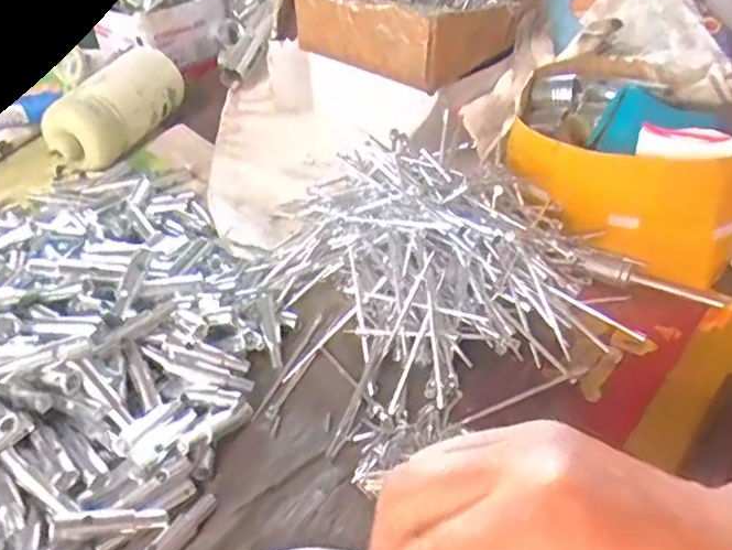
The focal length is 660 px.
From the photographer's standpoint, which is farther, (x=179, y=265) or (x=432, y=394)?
(x=179, y=265)

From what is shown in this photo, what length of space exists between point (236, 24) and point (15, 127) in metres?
0.262

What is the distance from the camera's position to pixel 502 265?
1.384 ft

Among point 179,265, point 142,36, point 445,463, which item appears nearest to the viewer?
point 445,463

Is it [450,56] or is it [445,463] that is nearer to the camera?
[445,463]

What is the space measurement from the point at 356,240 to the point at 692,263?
0.710 ft

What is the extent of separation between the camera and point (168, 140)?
61.6 cm

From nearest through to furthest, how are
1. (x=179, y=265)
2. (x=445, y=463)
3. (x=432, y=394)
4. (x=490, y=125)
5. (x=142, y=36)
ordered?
(x=445, y=463) < (x=432, y=394) < (x=179, y=265) < (x=490, y=125) < (x=142, y=36)

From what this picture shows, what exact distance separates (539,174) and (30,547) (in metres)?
0.357

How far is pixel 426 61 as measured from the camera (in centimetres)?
47.8

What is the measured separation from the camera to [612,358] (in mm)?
384

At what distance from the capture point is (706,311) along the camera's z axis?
1.323 feet

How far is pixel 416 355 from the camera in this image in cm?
38.1

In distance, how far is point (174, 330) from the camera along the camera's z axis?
40.1 cm

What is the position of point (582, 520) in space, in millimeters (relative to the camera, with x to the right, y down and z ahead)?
(63, 71, 189)

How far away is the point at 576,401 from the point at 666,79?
26.3 cm

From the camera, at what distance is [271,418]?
1.253ft

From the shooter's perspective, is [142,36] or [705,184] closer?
[705,184]

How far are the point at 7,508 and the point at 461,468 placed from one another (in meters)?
0.225

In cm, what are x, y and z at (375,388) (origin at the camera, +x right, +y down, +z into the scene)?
(0.6, 6.6, 38.7)

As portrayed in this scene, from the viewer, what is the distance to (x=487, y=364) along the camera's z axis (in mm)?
383

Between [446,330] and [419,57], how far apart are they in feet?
0.698

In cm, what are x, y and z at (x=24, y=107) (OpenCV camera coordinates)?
(-32.6, -16.0, 64.6)
